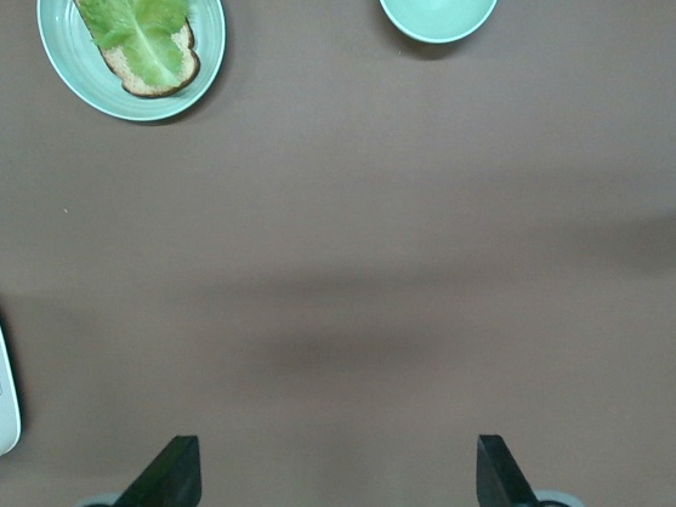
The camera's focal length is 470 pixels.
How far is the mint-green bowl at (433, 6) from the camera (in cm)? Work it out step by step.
Physical size ~ 11.8 cm
Edges: (384, 7), (493, 7)
Size in the image = 493 - 384 = 109 px
Depth = focal length * physical size / size in the image = 470 * 11.8 / 109 = 50.9 cm
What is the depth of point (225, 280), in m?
0.601
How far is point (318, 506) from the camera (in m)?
0.682
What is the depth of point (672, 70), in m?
0.570
